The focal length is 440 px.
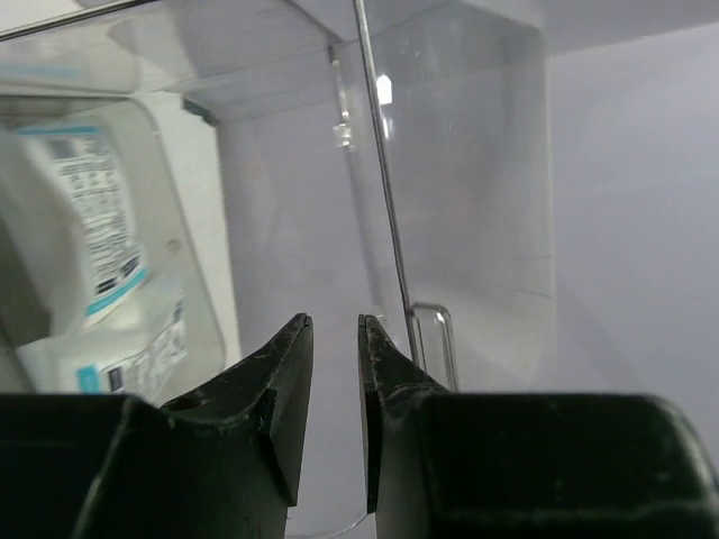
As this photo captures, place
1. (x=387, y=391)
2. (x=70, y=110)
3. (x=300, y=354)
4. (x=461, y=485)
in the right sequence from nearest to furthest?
(x=461, y=485) → (x=387, y=391) → (x=300, y=354) → (x=70, y=110)

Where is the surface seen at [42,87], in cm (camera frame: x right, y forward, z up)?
(-17.4, 24.5, 10.5)

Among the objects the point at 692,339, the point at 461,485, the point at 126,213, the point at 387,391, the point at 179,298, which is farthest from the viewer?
the point at 692,339

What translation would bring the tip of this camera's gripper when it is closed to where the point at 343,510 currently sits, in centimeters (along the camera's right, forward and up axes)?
(-0.9, 65.9, -42.0)

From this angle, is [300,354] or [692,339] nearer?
[300,354]

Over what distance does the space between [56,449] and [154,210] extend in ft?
1.147

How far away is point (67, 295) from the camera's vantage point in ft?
0.881

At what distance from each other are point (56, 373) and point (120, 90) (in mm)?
185

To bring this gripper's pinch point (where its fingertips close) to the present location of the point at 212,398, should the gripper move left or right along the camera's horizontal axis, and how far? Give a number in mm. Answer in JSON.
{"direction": "left", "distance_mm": 19}

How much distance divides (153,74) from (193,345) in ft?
0.720

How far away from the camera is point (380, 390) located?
0.083 meters

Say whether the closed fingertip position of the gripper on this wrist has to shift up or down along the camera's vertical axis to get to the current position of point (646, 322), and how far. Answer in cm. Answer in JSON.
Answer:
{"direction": "down", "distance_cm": 6.8}

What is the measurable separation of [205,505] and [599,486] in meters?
0.044

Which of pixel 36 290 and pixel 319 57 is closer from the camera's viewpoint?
pixel 36 290

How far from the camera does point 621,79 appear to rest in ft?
2.502

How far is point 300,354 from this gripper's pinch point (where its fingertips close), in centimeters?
3.8

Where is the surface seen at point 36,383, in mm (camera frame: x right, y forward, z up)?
(-178, 247, -62)

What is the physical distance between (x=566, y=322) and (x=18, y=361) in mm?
783

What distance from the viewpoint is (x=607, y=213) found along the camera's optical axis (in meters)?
0.767

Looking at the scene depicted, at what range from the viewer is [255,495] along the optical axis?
6.8cm

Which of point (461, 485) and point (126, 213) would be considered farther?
point (126, 213)

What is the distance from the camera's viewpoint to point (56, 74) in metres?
0.233

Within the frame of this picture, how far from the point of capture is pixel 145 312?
0.321 m

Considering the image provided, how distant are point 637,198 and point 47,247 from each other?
0.849m

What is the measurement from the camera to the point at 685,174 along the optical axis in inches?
29.30

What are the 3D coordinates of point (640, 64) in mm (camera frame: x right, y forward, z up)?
(503, 757, 363)

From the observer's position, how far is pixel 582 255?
77.5 centimetres
